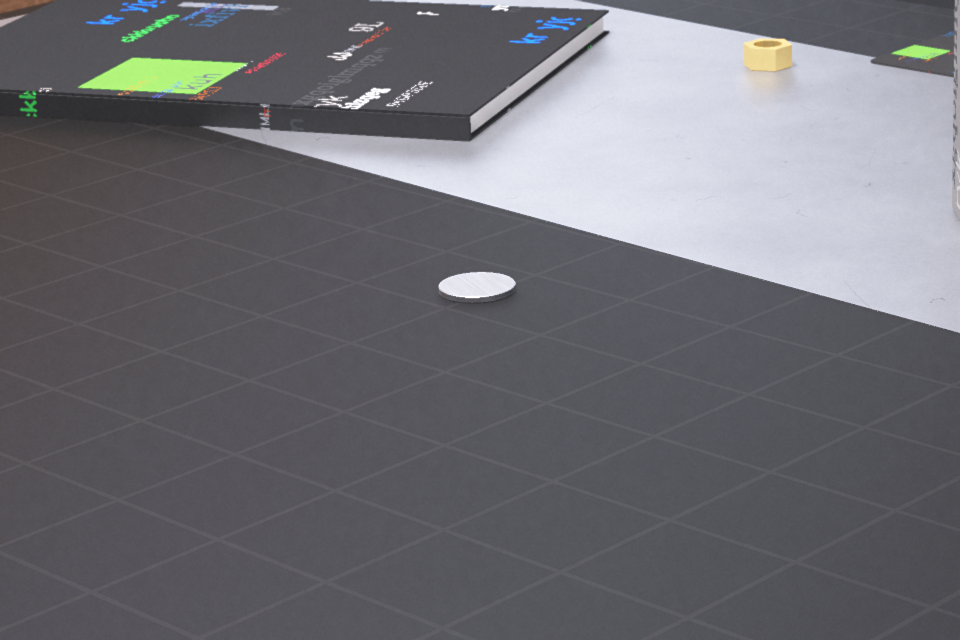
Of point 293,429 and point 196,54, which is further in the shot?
point 196,54

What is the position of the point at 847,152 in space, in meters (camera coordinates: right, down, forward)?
(0.123, -0.056, 0.928)

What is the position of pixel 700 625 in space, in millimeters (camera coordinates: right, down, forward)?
(47, 65, 594)

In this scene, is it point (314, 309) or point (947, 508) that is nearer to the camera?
point (947, 508)

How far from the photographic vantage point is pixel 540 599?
610 mm

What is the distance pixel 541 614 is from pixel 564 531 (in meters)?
0.04

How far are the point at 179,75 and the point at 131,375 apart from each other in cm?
29.3

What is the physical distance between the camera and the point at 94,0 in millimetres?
1154

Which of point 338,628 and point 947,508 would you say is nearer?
point 338,628

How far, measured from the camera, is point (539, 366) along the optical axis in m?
0.75

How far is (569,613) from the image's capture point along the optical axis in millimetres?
602

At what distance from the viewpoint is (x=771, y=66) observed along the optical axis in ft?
3.39

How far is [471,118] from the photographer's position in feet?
3.17

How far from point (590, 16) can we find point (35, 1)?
39.4 cm

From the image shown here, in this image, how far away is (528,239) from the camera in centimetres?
85.4

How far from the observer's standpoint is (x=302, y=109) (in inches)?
38.53

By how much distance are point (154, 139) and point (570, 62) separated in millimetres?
171

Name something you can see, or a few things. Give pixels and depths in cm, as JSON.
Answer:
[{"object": "coin", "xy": [477, 287], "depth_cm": 80.6}]
